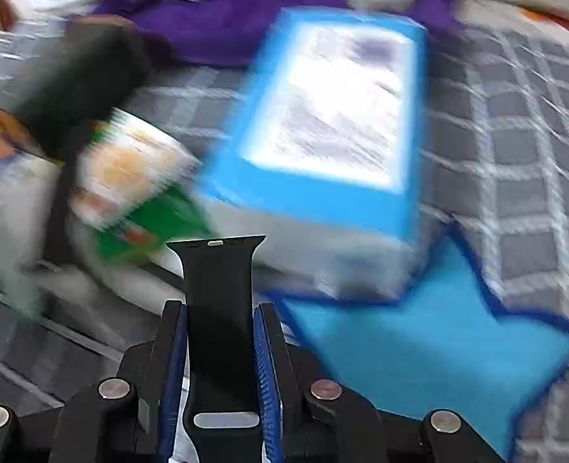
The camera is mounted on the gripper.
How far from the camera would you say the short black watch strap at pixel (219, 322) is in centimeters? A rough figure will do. approximately 12 cm
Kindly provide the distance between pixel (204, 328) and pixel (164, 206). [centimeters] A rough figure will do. approximately 9 cm
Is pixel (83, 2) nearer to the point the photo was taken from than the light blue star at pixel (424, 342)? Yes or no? no
